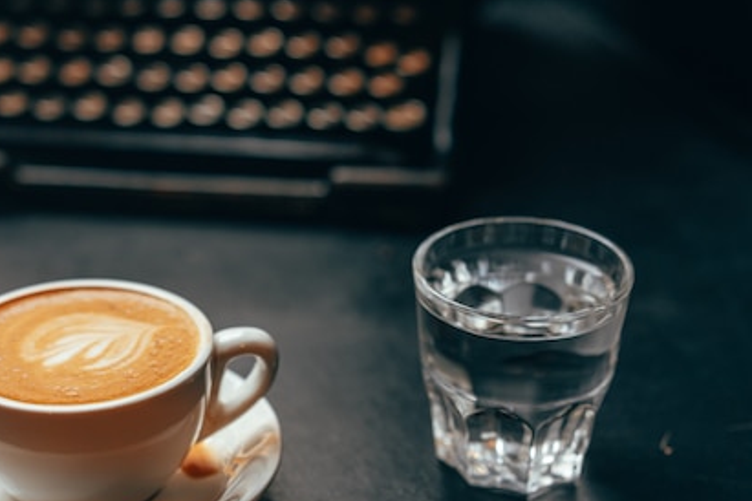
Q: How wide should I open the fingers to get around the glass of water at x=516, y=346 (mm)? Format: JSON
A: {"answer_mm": 72}
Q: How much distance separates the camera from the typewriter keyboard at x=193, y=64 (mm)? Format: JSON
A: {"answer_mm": 1047}
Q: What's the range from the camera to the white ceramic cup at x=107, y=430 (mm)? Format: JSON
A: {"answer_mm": 610}
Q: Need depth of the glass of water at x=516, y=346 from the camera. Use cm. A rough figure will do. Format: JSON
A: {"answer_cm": 65}
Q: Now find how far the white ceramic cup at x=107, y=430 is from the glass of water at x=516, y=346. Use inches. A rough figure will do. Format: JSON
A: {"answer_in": 6}
